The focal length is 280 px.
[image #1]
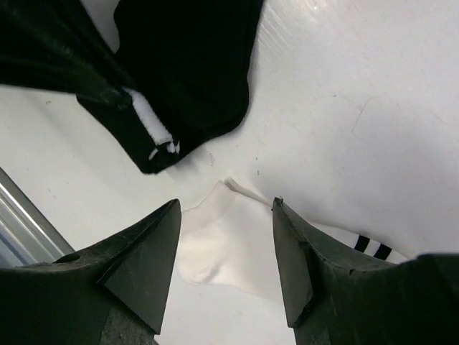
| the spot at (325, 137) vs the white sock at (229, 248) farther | The white sock at (229, 248) |
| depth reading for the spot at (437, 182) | 0.160 m |
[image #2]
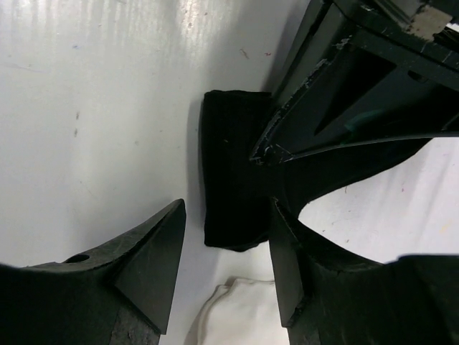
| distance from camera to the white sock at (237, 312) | 0.196 m |
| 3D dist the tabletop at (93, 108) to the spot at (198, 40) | 0.060 m |
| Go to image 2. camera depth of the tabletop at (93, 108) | 0.129 m |
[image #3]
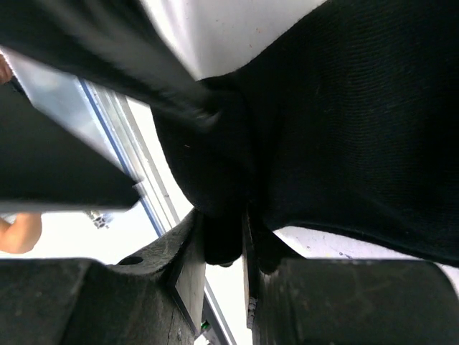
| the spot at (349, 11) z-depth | 0.069 m |
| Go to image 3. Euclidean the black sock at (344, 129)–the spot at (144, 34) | 0.067 m |
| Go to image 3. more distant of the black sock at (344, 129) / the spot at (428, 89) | The black sock at (344, 129) |
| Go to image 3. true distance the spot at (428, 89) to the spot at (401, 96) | 0.006 m |
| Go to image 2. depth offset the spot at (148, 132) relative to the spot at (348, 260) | 0.070 m |
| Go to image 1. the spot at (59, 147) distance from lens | 0.248 m |
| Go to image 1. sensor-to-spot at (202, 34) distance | 0.173 m |
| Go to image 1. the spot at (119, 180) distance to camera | 0.238 m |
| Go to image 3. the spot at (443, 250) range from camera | 0.082 m |
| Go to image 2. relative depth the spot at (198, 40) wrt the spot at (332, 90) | 0.028 m |
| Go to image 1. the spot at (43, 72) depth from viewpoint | 0.159 m |
